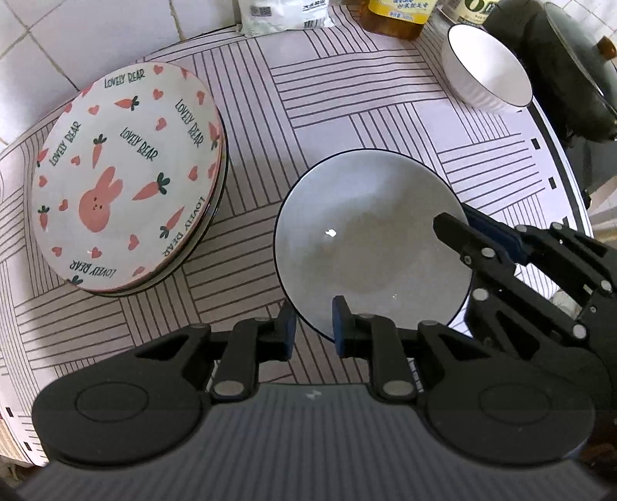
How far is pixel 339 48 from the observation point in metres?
0.26

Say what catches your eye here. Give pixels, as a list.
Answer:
- lid (584, 46)

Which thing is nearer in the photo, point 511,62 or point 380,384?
point 380,384

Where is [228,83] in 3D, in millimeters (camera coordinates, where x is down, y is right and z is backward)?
(-179, -87, -246)

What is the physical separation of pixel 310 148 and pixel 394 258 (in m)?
0.12

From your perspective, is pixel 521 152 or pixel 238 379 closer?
pixel 238 379

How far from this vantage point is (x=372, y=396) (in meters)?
0.06

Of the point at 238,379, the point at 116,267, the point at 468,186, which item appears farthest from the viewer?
the point at 468,186

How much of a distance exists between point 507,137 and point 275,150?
0.910 ft

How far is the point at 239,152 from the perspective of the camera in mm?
235

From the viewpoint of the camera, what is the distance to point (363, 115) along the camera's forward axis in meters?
0.25

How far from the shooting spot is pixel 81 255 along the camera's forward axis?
0.593ft

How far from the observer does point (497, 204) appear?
0.825 ft

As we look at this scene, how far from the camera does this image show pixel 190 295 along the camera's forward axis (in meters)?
0.21

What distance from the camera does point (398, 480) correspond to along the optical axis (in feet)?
0.12

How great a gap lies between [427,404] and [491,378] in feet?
0.07

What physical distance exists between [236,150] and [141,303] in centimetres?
15.6

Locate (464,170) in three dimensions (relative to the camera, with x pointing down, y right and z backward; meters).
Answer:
(-0.089, 0.153, -0.253)
